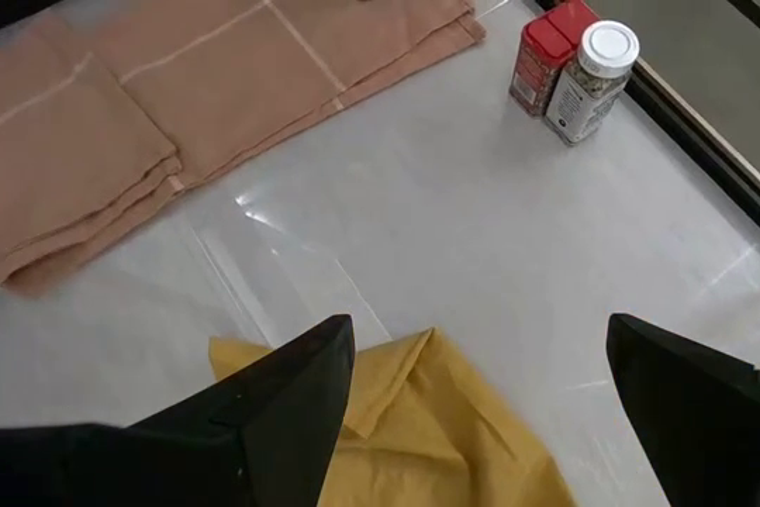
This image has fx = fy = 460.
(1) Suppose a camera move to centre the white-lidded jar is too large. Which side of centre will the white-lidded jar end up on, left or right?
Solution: left
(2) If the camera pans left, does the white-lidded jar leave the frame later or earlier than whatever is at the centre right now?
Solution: earlier
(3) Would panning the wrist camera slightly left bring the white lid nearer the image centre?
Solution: no
